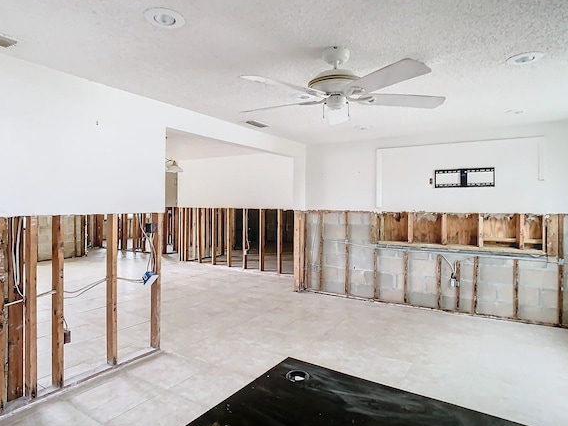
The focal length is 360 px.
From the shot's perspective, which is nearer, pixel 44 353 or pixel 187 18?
pixel 187 18

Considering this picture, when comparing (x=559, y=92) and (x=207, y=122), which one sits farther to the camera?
(x=207, y=122)

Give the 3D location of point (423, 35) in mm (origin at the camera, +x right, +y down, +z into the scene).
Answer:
(852, -1083, 2165)

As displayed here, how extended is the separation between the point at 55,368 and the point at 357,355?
8.90ft

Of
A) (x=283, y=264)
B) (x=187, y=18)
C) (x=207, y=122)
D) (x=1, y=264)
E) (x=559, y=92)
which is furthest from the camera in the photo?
(x=283, y=264)

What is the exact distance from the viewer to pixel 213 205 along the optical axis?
348 inches

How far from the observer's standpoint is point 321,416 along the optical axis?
136 cm

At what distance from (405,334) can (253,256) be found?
243 inches

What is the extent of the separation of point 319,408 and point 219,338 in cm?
288

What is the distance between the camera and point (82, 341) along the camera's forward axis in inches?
156

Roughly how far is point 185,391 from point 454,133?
459cm

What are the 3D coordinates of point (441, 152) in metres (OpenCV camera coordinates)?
(2.26, -0.87, 5.10)

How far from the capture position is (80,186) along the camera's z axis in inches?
119

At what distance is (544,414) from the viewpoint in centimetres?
260

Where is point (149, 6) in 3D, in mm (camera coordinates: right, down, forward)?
(-705, -1083, 1877)

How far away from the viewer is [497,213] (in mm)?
4779

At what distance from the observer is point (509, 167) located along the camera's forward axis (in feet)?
15.2

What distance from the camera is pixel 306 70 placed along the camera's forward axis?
2716 mm

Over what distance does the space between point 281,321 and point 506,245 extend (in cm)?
321

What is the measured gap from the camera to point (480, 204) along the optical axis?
15.9 ft

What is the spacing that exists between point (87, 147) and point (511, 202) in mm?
4958

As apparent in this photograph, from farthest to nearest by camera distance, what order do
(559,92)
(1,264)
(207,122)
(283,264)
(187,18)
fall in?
(283,264), (207,122), (559,92), (1,264), (187,18)

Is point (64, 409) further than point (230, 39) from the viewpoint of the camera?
Yes
